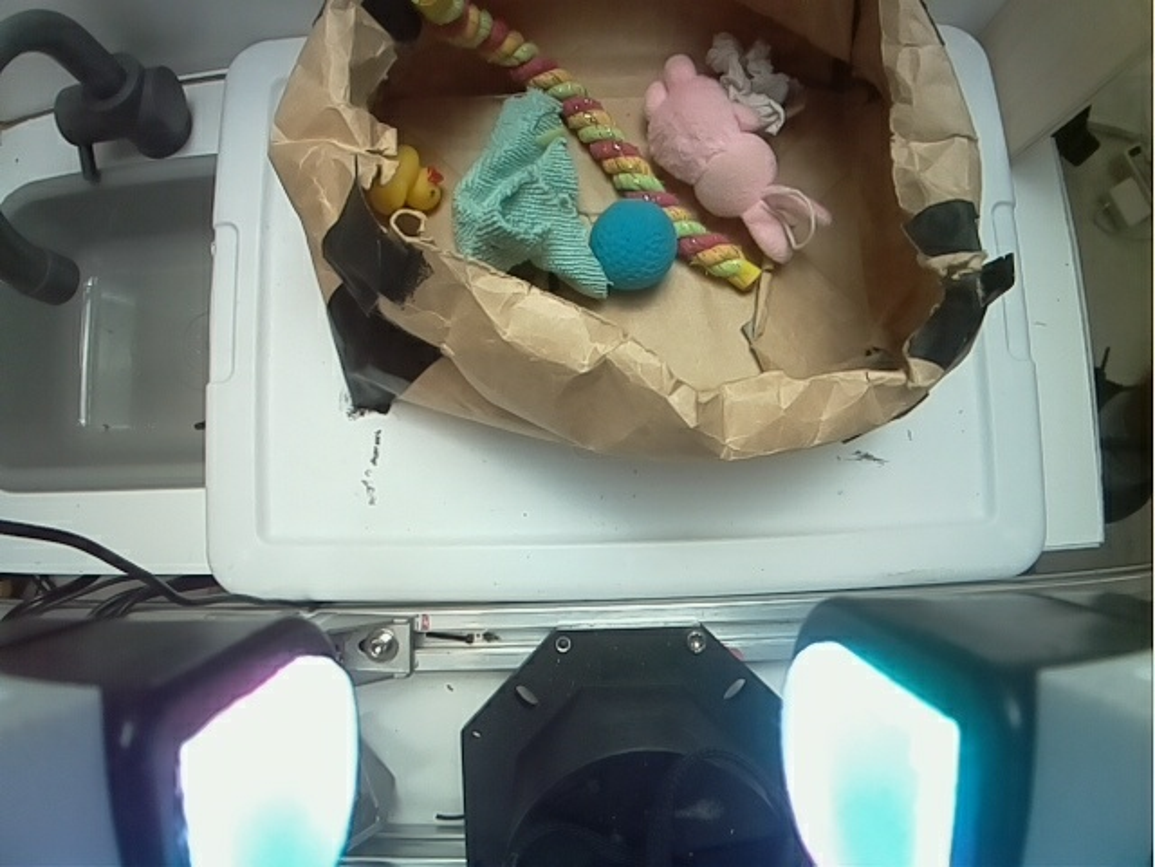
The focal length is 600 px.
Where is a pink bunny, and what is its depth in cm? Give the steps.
Position in the image: (708, 154)
Edges: (696, 196), (755, 134)
Size in pixels = √((755 − 696)² + (196 − 134)²) = 86 px
Real size ≈ 4.2 cm
Depth = focal length × real size / size in pixels = 600 × 4.2 / 86 = 29.3 cm
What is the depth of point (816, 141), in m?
0.321
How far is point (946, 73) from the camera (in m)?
0.218
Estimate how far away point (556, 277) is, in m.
0.318
